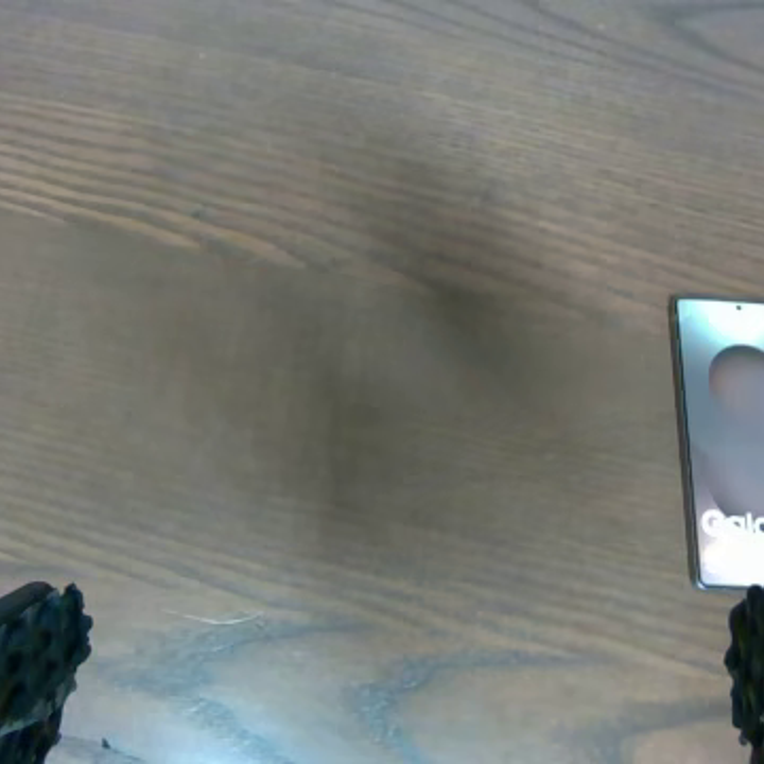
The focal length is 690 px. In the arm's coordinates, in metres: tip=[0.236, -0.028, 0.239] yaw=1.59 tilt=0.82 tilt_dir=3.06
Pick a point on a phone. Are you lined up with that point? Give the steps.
Phone: pixel (750, 436)
Going straight down, the gripper lands at: (349, 639)
Gap right in the image ~ 0.217 m
Gap up in the image ~ 0.107 m
Image right, in the arm's axes = (cos(yaw), sin(yaw)) = (cos(1.59), sin(1.59)) = (-0.019, 1.000)
Image up, in the arm's axes = (-sin(yaw), cos(yaw)) = (-1.000, -0.019)
Move = gap right * image right + gap up * image up = 0.217 * (-0.019, 1.000) + 0.107 * (-1.000, -0.019) = (-0.111, 0.215) m
Target = tip + move = (0.236, -0.028) + (-0.111, 0.215) = (0.125, 0.187) m
Distance to move = sqrt((-0.111)**2 + 0.215**2) = 0.242 m
Lined up (within 0.02 m)? 0.242 >= 0.02, so no
